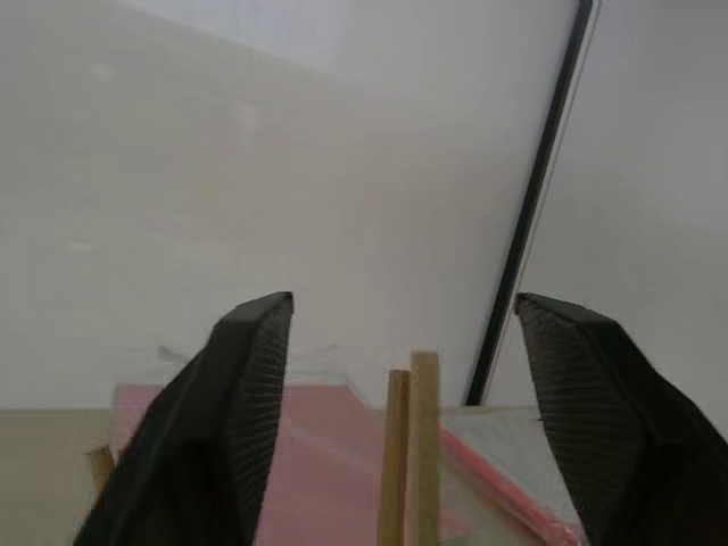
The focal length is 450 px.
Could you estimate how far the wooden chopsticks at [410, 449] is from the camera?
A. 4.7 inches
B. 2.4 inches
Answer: A.
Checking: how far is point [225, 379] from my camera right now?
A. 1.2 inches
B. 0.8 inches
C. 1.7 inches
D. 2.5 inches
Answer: D.
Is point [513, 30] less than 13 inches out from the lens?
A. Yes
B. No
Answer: B.
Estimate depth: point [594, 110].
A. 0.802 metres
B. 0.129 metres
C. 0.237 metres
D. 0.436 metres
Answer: A.
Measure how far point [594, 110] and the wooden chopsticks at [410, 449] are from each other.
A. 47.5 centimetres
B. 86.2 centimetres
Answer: B.
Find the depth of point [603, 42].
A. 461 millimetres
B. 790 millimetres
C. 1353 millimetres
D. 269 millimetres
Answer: B.
